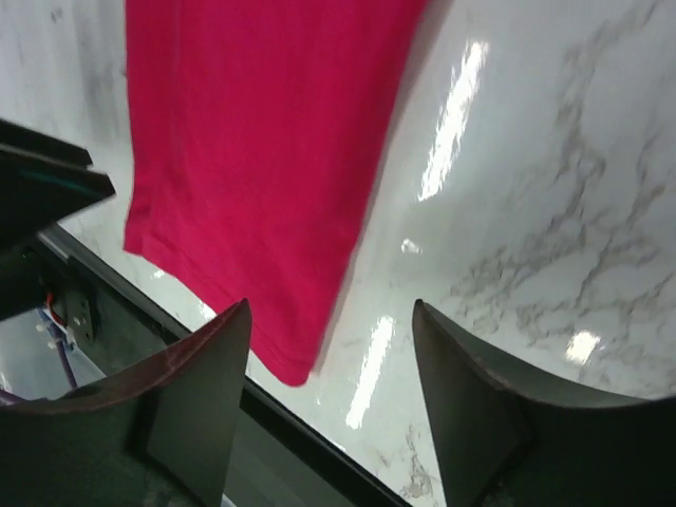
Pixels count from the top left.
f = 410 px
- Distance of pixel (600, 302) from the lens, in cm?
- Roughly 13.4 centimetres from the viewpoint.
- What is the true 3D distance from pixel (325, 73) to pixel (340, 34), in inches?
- Straight line: 0.6 inches.
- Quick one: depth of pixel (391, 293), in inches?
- Maybe 7.2 inches.
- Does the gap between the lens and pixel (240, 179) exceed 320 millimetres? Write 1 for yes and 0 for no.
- 0
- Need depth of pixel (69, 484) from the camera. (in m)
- Estimated at 0.053 metres.
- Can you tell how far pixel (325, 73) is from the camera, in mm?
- Depth: 159 millimetres.
